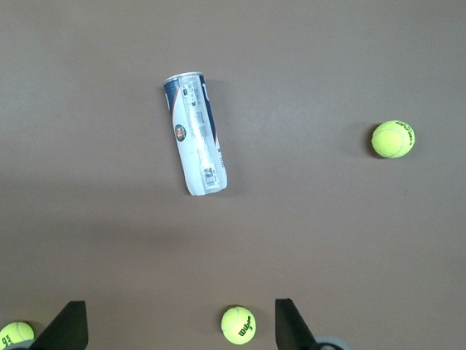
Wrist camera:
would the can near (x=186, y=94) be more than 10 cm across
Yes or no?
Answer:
No
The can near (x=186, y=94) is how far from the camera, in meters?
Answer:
0.539 m
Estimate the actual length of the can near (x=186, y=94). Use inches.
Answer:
8.1 in
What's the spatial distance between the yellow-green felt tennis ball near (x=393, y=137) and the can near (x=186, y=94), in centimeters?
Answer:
35.9 cm
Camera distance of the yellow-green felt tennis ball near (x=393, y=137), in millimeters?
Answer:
544 mm
